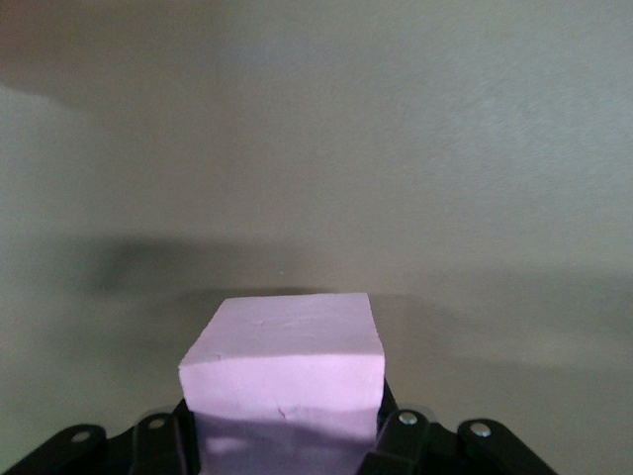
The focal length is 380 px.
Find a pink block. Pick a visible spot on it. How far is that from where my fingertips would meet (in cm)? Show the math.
Where the fingertips would meet: at (293, 378), depth ≈ 16.4 cm
Pink block: at (282, 376), depth ≈ 11.4 cm
Forward = object depth - fingertip depth = 11.4 - 16.4 = -5.0 cm
Right of the fingertips ≈ 0.0 cm
Down from the fingertips ≈ -1.9 cm
Distance = √(forward² + right² + down²) = √((-5.0)² + 0.0² + (-1.9)²) = 5.3 cm
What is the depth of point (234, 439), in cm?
11.8
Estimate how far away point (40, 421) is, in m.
0.25
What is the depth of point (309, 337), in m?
0.12
